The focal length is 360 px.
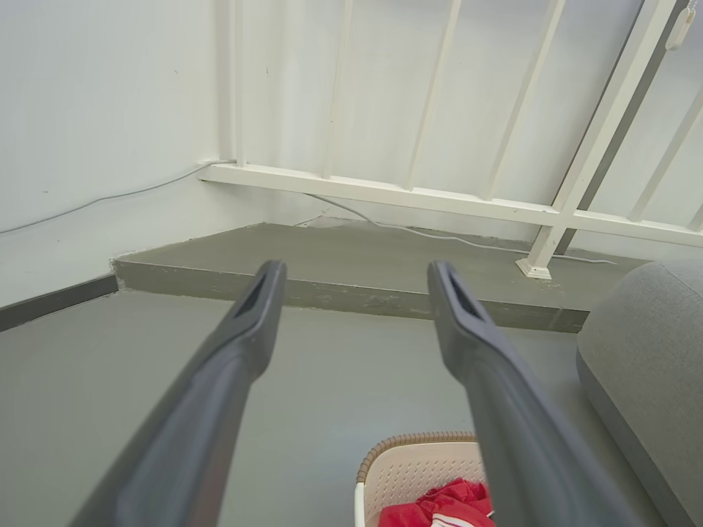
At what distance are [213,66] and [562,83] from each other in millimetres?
744

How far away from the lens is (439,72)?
68.1cm

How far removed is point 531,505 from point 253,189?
90.4 cm

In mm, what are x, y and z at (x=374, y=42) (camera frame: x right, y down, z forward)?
(48, -469, 742)

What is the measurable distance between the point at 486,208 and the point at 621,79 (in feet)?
1.199

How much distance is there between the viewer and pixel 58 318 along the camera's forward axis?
0.666 m

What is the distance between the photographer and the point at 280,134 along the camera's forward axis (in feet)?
2.812

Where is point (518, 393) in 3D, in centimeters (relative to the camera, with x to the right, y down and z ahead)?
(3.2, 2.5, 7.0)

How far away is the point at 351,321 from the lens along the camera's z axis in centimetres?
79.5

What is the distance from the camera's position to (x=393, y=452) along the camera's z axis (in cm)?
42.8

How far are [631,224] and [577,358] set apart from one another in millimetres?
416

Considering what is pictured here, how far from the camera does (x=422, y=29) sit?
73.7 cm

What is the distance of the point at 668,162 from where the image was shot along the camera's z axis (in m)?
0.805

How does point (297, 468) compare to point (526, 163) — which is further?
point (526, 163)

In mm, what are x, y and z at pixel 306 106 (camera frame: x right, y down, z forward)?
(-108, -374, 836)

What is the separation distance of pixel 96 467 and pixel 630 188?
1312mm

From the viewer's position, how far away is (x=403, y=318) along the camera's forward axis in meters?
0.830

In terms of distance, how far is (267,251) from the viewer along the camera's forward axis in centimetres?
84.4

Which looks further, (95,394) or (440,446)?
(95,394)

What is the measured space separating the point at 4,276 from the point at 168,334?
11.49 inches

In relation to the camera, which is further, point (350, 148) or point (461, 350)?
point (350, 148)

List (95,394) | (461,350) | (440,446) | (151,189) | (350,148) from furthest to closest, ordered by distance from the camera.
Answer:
(350,148) → (151,189) → (95,394) → (440,446) → (461,350)

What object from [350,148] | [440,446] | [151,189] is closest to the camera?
[440,446]
